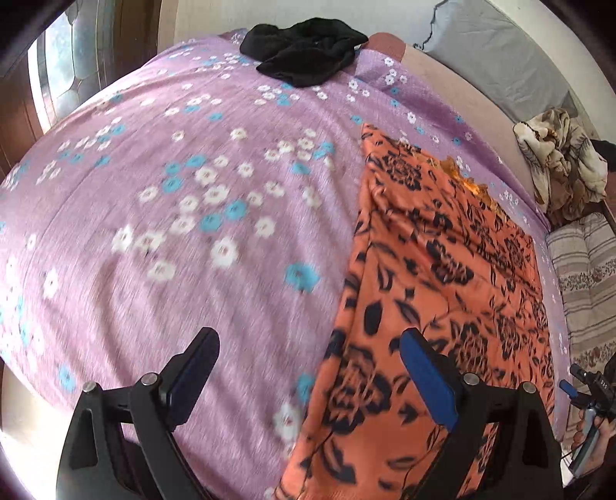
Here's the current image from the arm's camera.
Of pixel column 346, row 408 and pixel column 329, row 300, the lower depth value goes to pixel column 346, row 408.
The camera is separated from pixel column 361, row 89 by 43.6 cm.
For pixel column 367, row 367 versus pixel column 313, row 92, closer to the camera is pixel column 367, row 367.
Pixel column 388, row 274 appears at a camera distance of 21.3 cm.
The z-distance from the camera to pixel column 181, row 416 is 6.3 cm.
